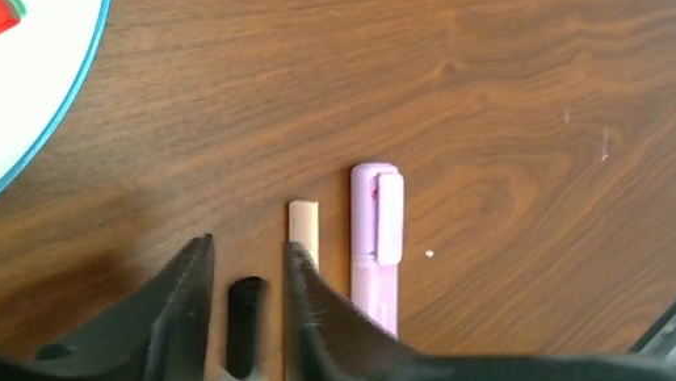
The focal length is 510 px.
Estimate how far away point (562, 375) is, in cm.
3.3
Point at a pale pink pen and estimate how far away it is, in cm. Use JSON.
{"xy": [378, 191], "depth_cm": 22.1}
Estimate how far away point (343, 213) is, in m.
0.231
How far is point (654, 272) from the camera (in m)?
0.442
